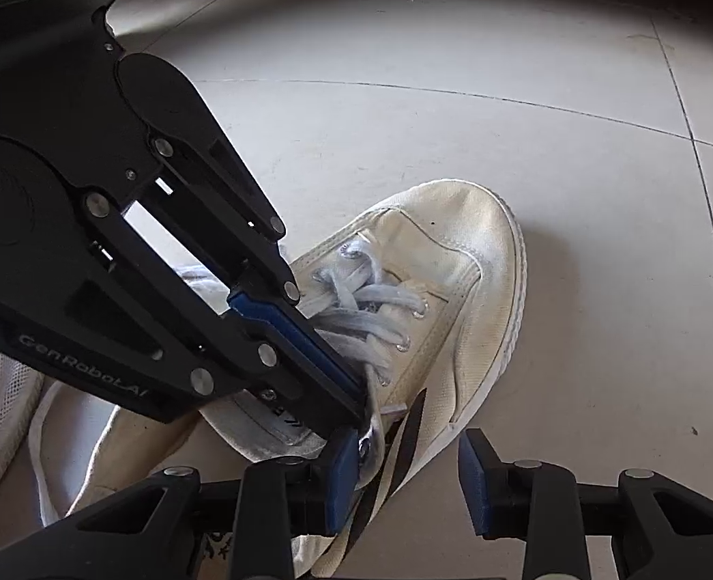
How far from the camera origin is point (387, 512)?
7.11 inches

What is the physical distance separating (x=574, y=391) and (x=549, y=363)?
1.7 centimetres

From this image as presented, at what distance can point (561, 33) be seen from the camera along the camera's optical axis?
1.403 feet

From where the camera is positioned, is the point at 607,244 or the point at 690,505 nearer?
the point at 690,505

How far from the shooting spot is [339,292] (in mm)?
207

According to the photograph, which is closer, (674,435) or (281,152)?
(674,435)

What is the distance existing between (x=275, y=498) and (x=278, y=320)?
3.60 inches

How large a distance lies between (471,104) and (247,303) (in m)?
0.266

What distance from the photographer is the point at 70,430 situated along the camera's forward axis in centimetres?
22.5

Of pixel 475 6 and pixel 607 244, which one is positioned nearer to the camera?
pixel 607 244

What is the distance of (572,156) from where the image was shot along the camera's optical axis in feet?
0.997

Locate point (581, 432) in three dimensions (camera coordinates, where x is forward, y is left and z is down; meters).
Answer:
(0.190, -0.092, 0.058)

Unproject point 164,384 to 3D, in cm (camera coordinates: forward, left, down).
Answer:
(12.1, 4.9, 2.3)

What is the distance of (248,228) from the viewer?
6.92 inches

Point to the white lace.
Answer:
(373, 427)

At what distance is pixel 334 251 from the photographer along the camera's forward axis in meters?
0.223

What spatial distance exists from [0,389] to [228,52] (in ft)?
1.335

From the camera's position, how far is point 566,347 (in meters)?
0.217
